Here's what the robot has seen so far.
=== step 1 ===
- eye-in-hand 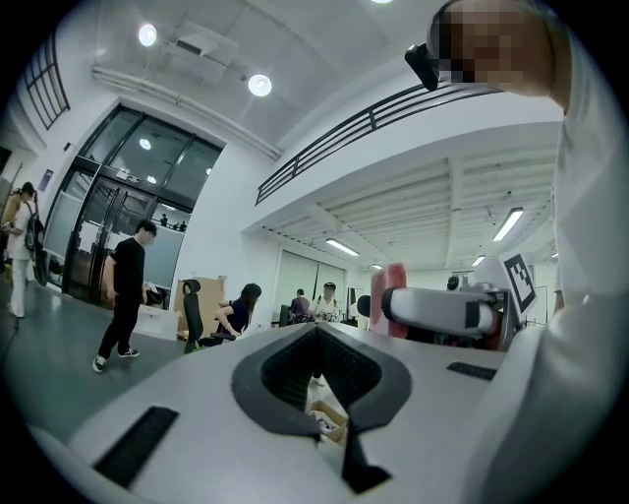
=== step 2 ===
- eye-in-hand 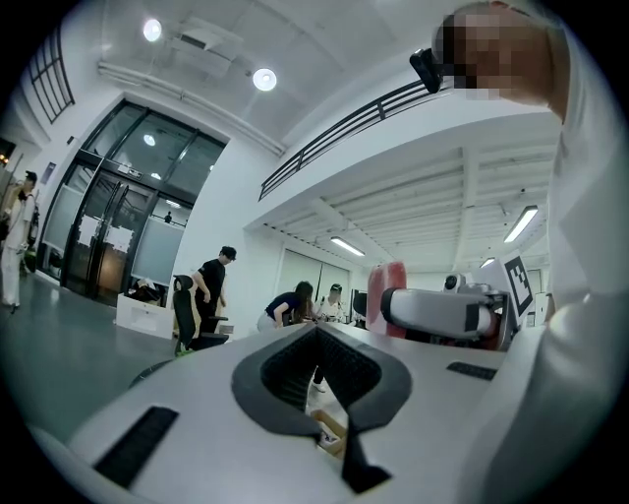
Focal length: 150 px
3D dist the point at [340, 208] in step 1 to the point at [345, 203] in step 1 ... 0.6 ft
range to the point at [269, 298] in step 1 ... 12.4 ft
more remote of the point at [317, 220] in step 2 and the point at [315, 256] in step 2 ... the point at [315, 256] in step 2
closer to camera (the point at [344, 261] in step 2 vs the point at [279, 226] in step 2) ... the point at [279, 226] in step 2
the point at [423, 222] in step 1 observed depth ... 7.8 ft
